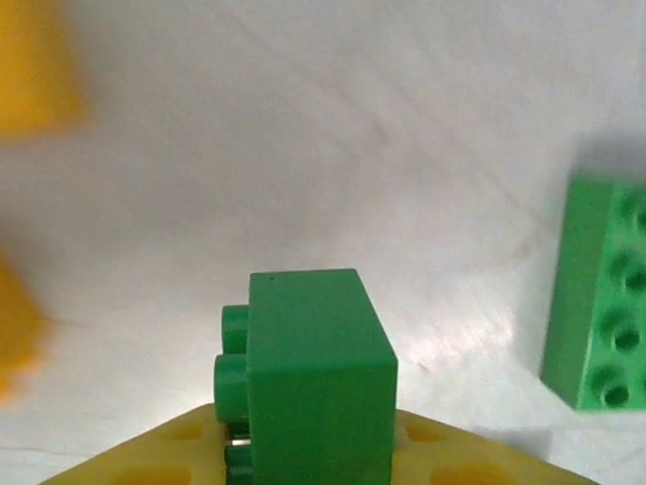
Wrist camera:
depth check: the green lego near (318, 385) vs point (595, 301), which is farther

Point (595, 301)

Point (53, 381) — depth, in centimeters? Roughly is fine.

~14 cm

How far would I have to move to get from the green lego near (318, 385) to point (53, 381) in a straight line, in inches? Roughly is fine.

~4 in

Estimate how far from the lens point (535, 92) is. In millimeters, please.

~145 mm

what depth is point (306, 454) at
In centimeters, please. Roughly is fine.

~6 cm

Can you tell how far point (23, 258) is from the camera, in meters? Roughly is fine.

~0.14 m

